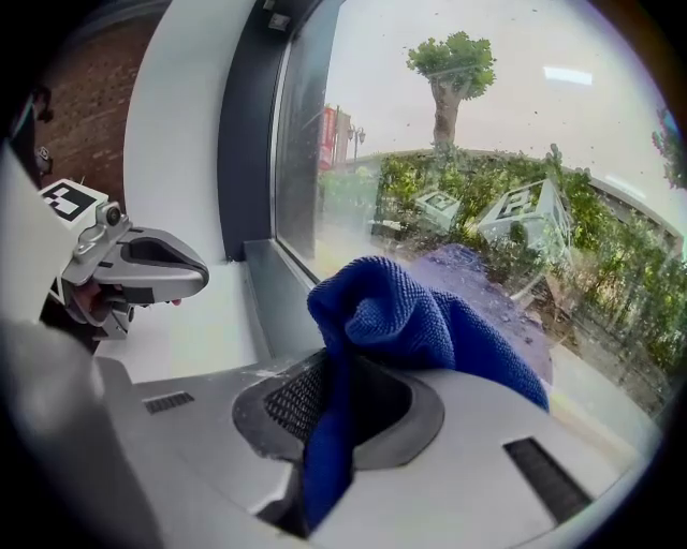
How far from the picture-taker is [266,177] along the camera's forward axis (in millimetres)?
328

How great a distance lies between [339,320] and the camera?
9.7 centimetres

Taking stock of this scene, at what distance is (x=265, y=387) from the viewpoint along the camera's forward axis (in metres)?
0.053

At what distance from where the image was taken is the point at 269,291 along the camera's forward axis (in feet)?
0.748

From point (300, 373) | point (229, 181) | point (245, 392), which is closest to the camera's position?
point (245, 392)

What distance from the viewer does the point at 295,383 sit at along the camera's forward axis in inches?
2.50

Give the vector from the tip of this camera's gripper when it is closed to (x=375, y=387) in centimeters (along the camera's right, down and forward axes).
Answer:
(2.4, 1.3, -3.0)

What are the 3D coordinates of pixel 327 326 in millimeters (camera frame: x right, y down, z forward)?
(-11, 37, 99)

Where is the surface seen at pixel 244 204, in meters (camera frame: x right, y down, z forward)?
(-0.234, -0.151, 0.327)

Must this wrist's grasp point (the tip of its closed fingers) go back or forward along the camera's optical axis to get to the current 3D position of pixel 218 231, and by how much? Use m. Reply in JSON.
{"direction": "forward", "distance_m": 0.228}

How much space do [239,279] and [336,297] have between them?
1.011 ft

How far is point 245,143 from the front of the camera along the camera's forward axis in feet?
0.877

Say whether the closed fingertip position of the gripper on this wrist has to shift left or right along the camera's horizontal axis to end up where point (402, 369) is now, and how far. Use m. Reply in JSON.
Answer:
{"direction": "right", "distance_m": 0.036}

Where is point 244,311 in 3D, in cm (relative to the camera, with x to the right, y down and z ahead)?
(-16.6, 7.0, 23.7)

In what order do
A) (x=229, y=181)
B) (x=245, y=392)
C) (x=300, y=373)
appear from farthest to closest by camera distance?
(x=229, y=181), (x=300, y=373), (x=245, y=392)

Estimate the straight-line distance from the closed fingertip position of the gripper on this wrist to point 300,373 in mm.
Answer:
41

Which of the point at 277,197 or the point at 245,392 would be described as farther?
the point at 277,197

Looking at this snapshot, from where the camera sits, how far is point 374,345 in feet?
0.266

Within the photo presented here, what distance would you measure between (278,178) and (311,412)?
428 mm

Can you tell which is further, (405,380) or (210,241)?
(210,241)

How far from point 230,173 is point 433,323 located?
1.415 ft

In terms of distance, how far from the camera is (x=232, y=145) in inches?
10.01

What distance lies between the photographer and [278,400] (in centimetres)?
5.2

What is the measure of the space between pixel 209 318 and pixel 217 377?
230mm

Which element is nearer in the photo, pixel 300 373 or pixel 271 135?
pixel 300 373

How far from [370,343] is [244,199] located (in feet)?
1.310

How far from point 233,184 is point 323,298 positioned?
370 millimetres
